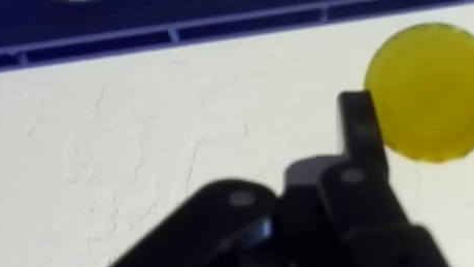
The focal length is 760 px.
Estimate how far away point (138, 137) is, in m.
0.34
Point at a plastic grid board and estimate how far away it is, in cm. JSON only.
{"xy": [13, 29], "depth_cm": 16.5}
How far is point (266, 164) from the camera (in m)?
0.40
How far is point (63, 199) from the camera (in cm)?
30.1
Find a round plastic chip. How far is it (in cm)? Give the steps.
Location: (435, 75)
Edges: (414, 27), (459, 155)
Size in pixels = √((459 - 414)² + (155 - 27)²) = 136 px
True size ≈ 2.9 cm
Distance from the camera = focal length × true size / size in pixels = 760 × 2.9 / 136 = 16.2 cm
